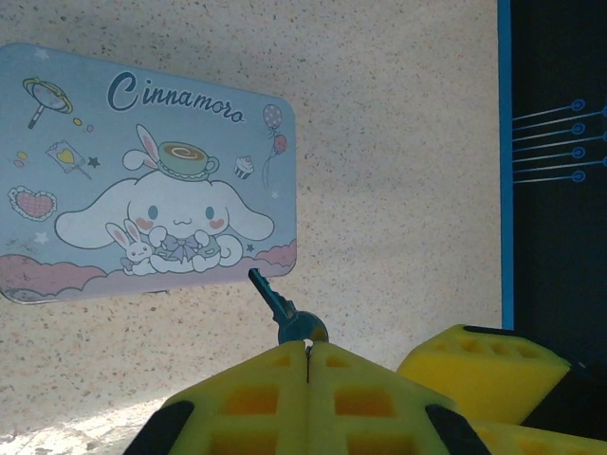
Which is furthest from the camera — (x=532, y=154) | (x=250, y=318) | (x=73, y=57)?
(x=532, y=154)

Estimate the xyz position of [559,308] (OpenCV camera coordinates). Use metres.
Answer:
(0.411, 0.131, 0.588)

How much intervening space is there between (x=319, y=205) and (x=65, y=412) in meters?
0.27

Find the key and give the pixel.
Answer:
[283,305]

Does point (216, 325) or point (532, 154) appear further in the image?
point (532, 154)

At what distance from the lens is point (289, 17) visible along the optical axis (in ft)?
1.18

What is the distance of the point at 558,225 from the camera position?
0.59 m

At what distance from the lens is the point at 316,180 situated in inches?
14.90

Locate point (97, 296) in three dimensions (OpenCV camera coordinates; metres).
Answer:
(-0.111, 0.037, 0.197)

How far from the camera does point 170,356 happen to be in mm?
292

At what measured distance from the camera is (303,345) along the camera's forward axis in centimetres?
8.7

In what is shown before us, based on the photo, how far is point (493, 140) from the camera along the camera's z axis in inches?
23.18

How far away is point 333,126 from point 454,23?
295mm

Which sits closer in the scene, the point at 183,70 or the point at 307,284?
the point at 183,70

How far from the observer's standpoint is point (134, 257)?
8.18 inches

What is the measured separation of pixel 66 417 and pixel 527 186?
2.268 ft

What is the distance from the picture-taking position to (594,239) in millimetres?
551

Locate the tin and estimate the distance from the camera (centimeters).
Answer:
(143,171), 21.1 centimeters

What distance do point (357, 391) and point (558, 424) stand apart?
122mm
